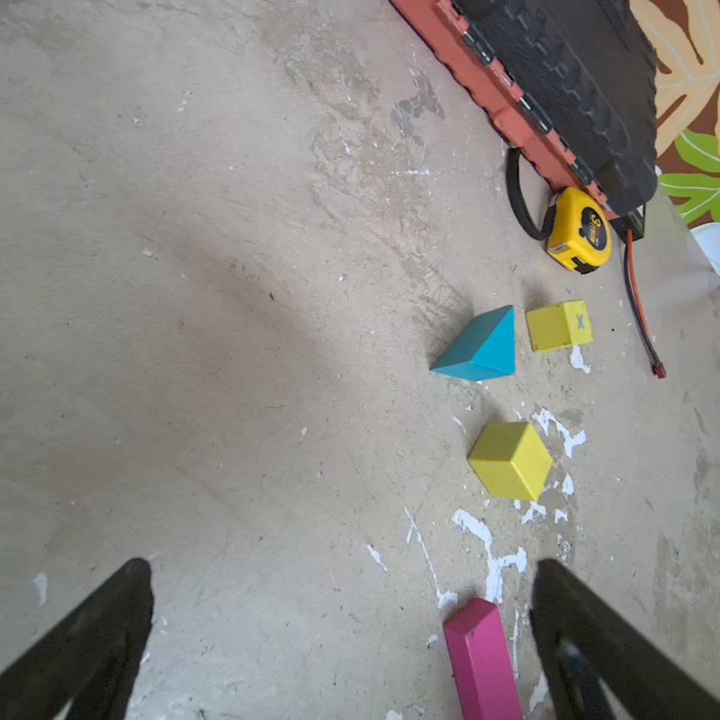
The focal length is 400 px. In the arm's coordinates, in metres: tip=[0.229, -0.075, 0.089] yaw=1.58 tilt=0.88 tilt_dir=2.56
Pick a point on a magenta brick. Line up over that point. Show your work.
Magenta brick: pixel (483, 662)
Spot straight below the gripper: (224, 535)
Error right in the picture ≈ 0.132 m
Error up in the picture ≈ -0.067 m
Picture right, in the arm's axes = (cos(yaw), sin(yaw)) = (cos(1.58), sin(1.58)) = (-0.009, 1.000)
Picture up, in the arm's axes = (-sin(yaw), cos(yaw)) = (-1.000, -0.009)
Move = error right × picture right + error up × picture up = 0.132 × (-0.009, 1.000) + (-0.067) × (-1.000, -0.009) = (0.066, 0.133) m
Goal = tip + move = (0.229, -0.075) + (0.066, 0.133) = (0.295, 0.058) m
Length of the move = √(0.066² + 0.133²) = 0.148 m
Already lined up (within 0.02 m)? 0.148 ≥ 0.02, so no
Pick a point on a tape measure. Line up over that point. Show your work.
Tape measure: pixel (578, 231)
Spot straight below the gripper: (224, 535)
Error right in the picture ≈ 0.256 m
Error up in the picture ≈ 0.186 m
Picture right, in the arm's axes = (cos(yaw), sin(yaw)) = (cos(1.58), sin(1.58)) = (-0.009, 1.000)
Picture up, in the arm's axes = (-sin(yaw), cos(yaw)) = (-1.000, -0.009)
Move = error right × picture right + error up × picture up = 0.256 × (-0.009, 1.000) + 0.186 × (-1.000, -0.009) = (-0.188, 0.254) m
Goal = tip + move = (0.229, -0.075) + (-0.188, 0.254) = (0.041, 0.179) m
Length of the move = √((-0.188)² + 0.254²) = 0.316 m
Already lined up (within 0.02 m)? 0.316 ≥ 0.02, so no
